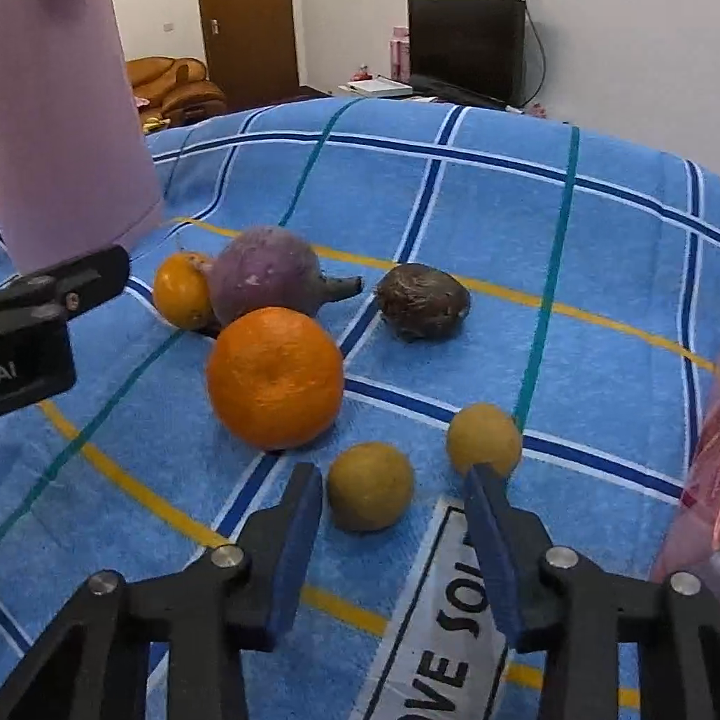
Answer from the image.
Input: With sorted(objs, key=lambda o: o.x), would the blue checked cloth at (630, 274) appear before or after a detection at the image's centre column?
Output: after
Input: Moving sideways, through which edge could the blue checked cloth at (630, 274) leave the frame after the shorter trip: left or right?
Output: right
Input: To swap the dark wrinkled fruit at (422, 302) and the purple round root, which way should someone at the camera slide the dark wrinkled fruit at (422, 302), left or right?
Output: left
